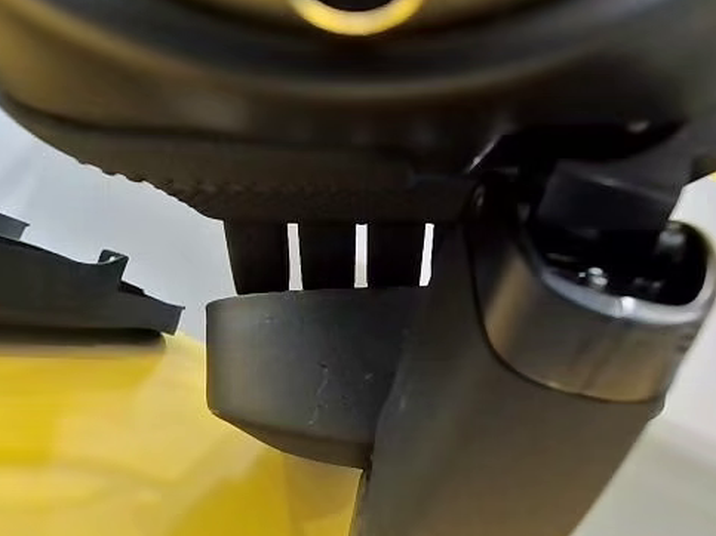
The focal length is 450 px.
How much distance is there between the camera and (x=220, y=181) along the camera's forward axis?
0.065 meters

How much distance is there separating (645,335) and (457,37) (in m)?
0.040

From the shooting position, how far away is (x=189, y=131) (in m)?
0.057

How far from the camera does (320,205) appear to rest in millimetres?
73

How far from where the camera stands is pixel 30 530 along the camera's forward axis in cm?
9.7

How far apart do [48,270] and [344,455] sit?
18.6 cm

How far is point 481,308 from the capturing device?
0.060 m

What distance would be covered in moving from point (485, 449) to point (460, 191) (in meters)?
0.038

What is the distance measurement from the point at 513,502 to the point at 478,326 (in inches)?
1.18

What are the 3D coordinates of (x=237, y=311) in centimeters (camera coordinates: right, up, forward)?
(-2.8, -1.1, 10.5)

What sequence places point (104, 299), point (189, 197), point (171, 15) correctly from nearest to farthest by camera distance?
point (171, 15)
point (189, 197)
point (104, 299)

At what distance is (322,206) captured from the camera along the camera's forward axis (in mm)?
73

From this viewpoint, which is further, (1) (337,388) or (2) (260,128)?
(1) (337,388)

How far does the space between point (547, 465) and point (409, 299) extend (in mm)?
38

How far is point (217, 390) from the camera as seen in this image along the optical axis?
0.104m

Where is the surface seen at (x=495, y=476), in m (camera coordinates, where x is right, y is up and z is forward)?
(0.021, -0.032, 0.064)

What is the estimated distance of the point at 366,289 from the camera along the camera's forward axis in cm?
9.2

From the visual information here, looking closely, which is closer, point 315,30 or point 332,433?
point 315,30

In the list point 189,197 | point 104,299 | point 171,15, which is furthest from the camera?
point 104,299

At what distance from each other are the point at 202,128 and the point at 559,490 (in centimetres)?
7.1

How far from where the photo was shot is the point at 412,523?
0.071 meters

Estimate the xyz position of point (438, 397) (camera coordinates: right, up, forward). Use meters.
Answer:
(0.012, -0.020, 0.066)
